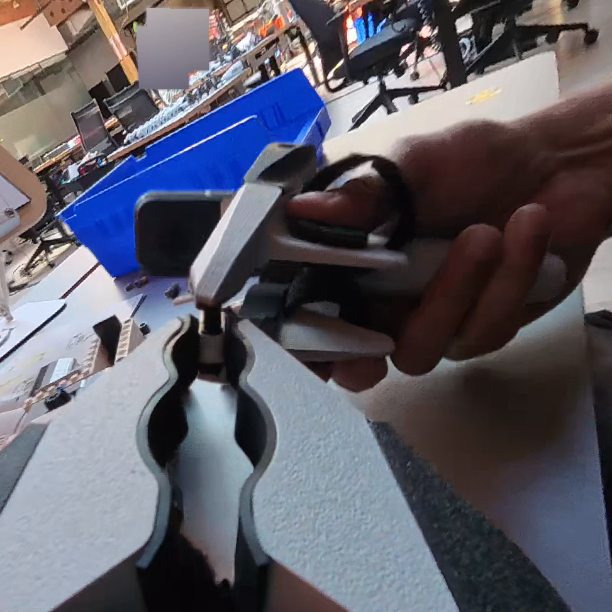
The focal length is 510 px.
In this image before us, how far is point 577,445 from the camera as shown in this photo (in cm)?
20.0

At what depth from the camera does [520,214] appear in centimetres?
20.9

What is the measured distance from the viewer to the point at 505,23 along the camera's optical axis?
360.5 cm

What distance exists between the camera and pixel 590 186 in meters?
0.244

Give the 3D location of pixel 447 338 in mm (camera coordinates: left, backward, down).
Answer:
(-52, -215, 15)

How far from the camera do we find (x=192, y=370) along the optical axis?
126 millimetres

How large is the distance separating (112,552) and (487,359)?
0.222 metres

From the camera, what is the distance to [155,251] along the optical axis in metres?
0.269

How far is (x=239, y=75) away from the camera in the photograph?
13.060 ft

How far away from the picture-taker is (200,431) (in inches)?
11.30

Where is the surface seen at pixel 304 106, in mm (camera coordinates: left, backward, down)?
(15, -688, -241)

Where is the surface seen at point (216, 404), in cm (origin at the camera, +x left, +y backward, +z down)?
(5.9, -30.7, 6.3)

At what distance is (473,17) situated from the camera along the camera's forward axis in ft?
11.189
